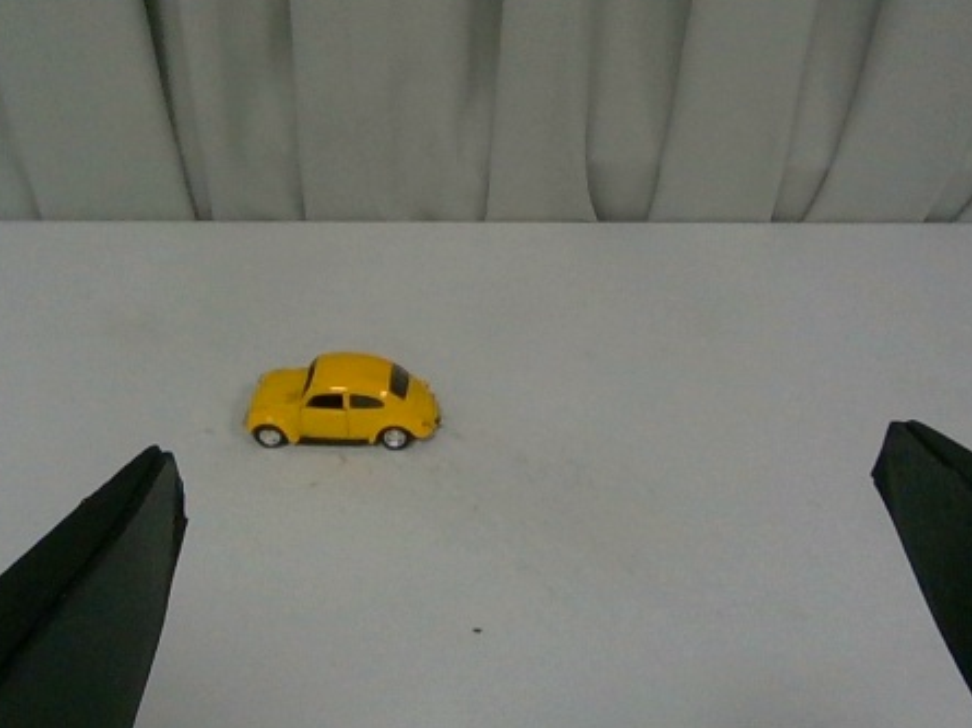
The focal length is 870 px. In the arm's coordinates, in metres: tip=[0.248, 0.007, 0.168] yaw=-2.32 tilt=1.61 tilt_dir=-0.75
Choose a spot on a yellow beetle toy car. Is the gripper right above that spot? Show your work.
Yellow beetle toy car: at (357, 398)
Spot straight below the gripper: below the picture
Error right in the picture ≈ -0.046 m
Error up in the picture ≈ 0.277 m
Picture right, in the arm's axes = (cos(yaw), sin(yaw)) = (cos(-2.32), sin(-2.32)) = (-0.681, -0.732)
Picture up, in the arm's axes = (-sin(yaw), cos(yaw)) = (0.732, -0.681)
Move = error right × picture right + error up × picture up = -0.046 × (-0.681, -0.732) + 0.277 × (0.732, -0.681) = (0.234, -0.155) m
New position = tip + move = (0.248, 0.007) + (0.234, -0.155) = (0.482, -0.148) m
Length of the move = √(0.234² + (-0.155)²) = 0.281 m
Lined up (within 0.02 m)? 0.281 ≥ 0.02, so no
